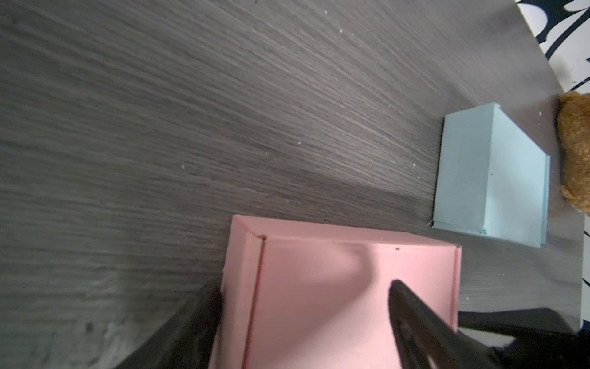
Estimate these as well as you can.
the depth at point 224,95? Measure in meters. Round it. Roughly 0.11 meters.
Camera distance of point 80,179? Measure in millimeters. Roughly 83 millimeters.
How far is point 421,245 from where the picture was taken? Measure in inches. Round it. Roughly 5 inches.
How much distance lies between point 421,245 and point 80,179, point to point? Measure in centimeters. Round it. Roughly 17 centimeters.
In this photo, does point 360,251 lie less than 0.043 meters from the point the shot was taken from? Nope.
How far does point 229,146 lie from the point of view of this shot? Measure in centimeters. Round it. Roughly 11 centimeters.
